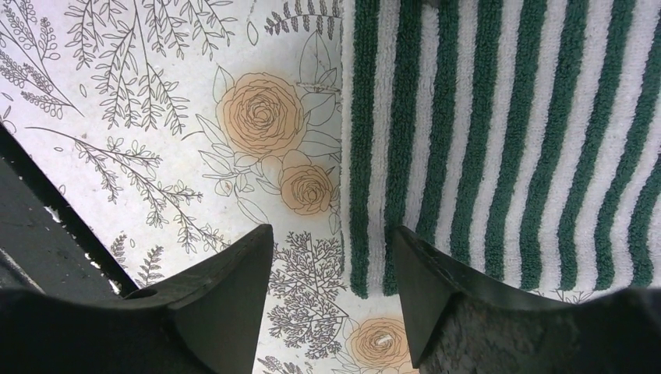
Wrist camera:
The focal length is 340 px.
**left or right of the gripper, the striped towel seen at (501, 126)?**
Right.

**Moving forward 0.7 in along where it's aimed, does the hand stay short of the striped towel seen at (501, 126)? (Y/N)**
Y.

